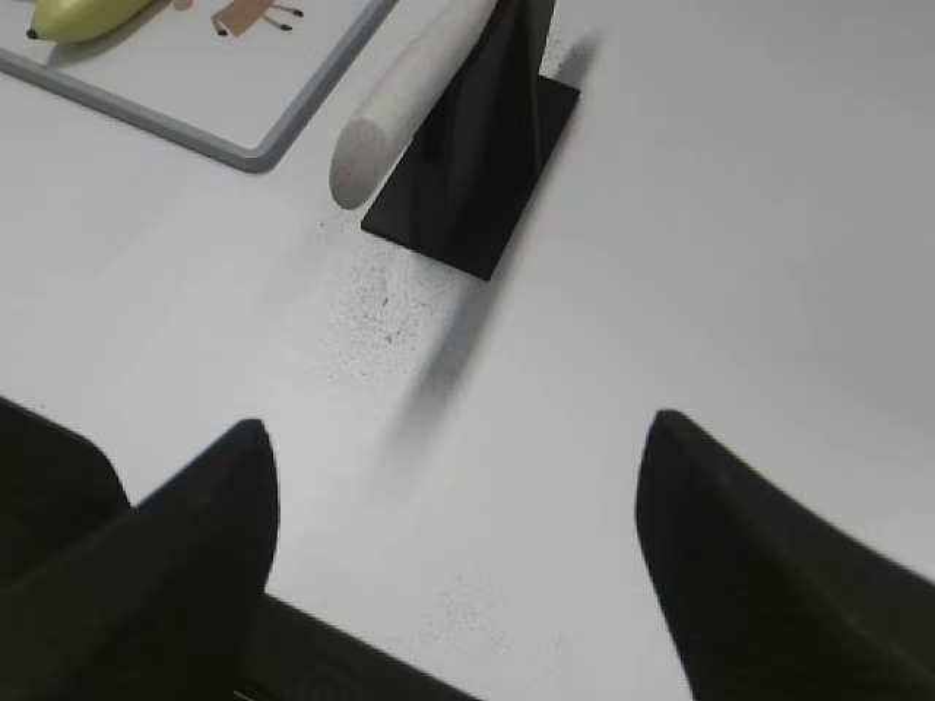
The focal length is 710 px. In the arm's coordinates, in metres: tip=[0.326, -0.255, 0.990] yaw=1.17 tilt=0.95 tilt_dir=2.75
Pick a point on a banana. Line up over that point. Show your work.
Banana: at (60, 21)
Where the gripper would land: (463, 635)
Error right in the image ~ -0.221 m
Error up in the image ~ 0.315 m
Image right, in the arm's axes = (cos(yaw), sin(yaw)) = (cos(1.17), sin(1.17)) = (0.390, 0.921)
Image up, in the arm's axes = (-sin(yaw), cos(yaw)) = (-0.921, 0.390)
Move = error right * image right + error up * image up = -0.221 * (0.390, 0.921) + 0.315 * (-0.921, 0.390) = (-0.376, -0.081) m
Target = tip + move = (0.326, -0.255) + (-0.376, -0.081) = (-0.050, -0.336) m
Distance to move = sqrt((-0.376)**2 + (-0.081)**2) = 0.385 m
Lined up to begin with (within 0.02 m)? 0.385 >= 0.02, so no
